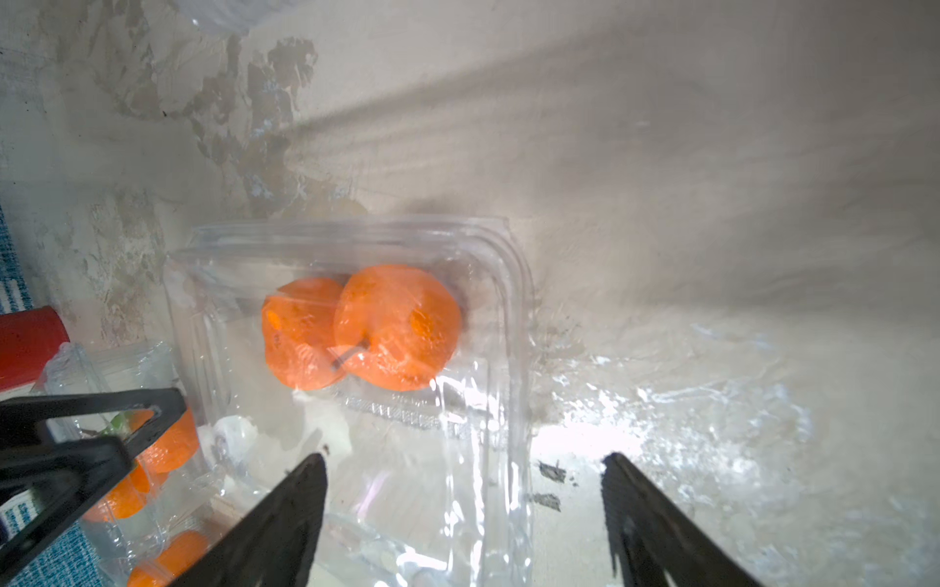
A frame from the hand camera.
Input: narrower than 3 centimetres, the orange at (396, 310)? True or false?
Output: false
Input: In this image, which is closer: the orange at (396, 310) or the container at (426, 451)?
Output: orange
